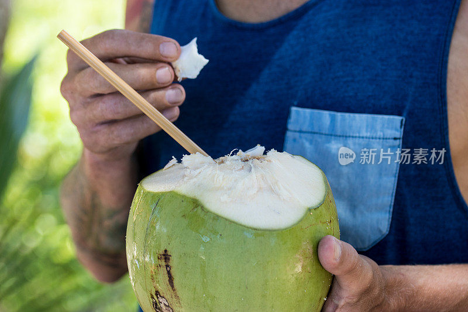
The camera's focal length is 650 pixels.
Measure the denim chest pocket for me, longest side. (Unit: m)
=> Roughly 0.12 metres.
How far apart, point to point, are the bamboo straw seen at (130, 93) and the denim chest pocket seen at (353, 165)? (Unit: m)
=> Roughly 0.20 metres.
